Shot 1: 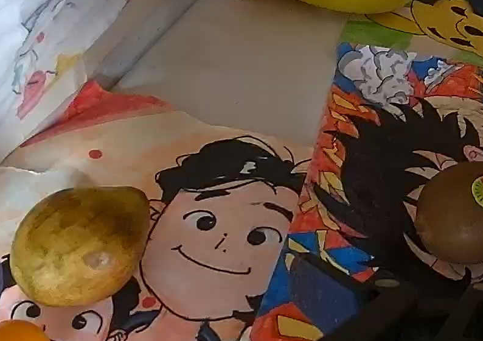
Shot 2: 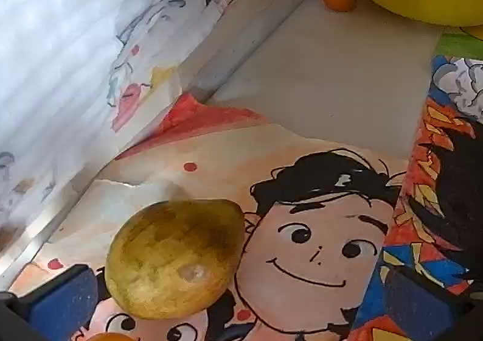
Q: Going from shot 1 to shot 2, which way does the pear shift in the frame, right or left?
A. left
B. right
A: B. right
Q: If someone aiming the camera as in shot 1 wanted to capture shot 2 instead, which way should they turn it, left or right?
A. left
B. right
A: A. left
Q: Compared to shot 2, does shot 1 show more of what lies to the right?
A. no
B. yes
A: B. yes
